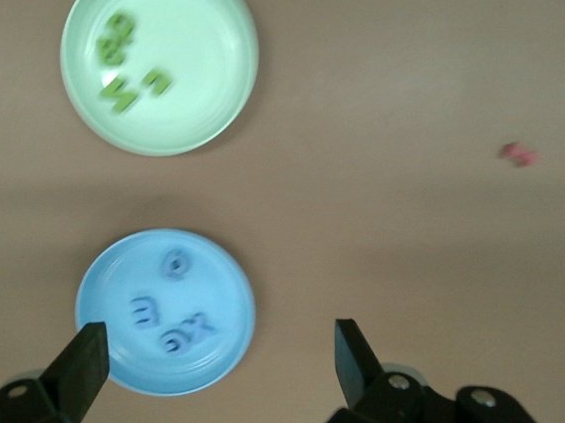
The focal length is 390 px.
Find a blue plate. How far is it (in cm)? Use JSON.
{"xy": [171, 296], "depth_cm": 44.7}
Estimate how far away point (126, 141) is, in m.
0.414
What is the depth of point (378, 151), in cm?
43.6
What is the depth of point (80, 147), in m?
0.429
